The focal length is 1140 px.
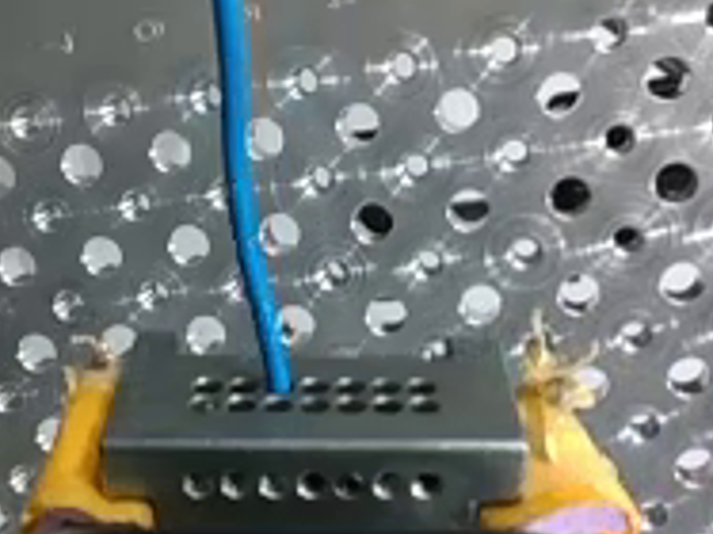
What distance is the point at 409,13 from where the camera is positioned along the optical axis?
9.01 inches

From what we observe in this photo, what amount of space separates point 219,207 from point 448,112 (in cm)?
5.2

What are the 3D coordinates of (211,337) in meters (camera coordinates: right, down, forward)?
(-0.032, 0.016, 0.250)

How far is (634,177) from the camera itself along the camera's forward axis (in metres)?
0.230

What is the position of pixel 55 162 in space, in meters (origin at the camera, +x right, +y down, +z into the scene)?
(-0.065, -0.022, 0.245)

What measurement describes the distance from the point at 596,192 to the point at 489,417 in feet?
0.397

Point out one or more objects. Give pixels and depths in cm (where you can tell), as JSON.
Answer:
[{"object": "grey connector", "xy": [306, 436], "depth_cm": 11.6}, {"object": "thin blue cable", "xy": [238, 123]}]

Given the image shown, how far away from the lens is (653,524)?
244 millimetres

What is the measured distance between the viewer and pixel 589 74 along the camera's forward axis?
8.94 inches

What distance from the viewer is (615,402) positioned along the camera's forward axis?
240 mm

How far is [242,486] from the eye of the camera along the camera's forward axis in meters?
0.117

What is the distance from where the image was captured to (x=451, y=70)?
0.230 metres

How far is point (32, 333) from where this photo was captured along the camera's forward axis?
25.4cm

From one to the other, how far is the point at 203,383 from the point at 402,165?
0.385ft

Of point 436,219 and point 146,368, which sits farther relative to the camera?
point 436,219

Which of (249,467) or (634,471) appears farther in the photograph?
(634,471)

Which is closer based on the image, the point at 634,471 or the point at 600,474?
the point at 600,474

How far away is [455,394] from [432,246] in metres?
0.116
